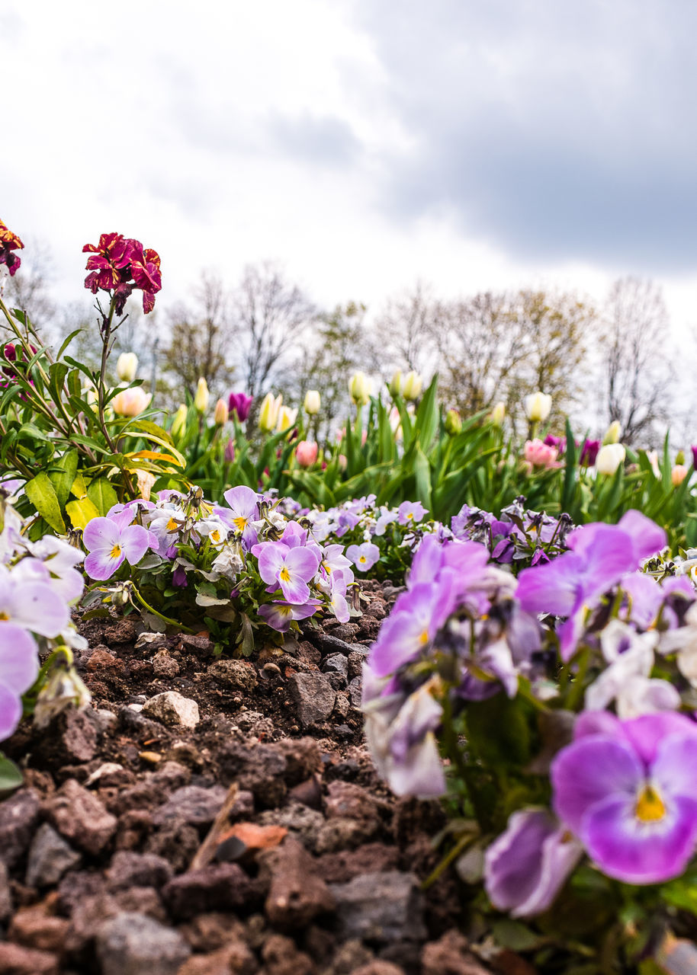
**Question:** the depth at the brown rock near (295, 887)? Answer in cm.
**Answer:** About 26.9 cm.

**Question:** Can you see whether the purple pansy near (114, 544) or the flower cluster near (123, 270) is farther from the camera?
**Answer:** The flower cluster.

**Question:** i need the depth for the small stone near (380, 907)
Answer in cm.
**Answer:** About 26.9 cm.

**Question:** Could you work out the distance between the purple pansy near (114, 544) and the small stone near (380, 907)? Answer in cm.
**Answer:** About 26.0 cm.

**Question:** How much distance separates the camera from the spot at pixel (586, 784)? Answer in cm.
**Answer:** About 23.0 cm.

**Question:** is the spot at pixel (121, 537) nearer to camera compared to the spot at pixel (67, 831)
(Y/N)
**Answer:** N.

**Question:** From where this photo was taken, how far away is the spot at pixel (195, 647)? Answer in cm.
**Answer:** About 49.1 cm.

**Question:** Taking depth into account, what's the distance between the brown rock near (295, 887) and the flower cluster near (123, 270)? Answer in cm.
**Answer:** About 43.6 cm.

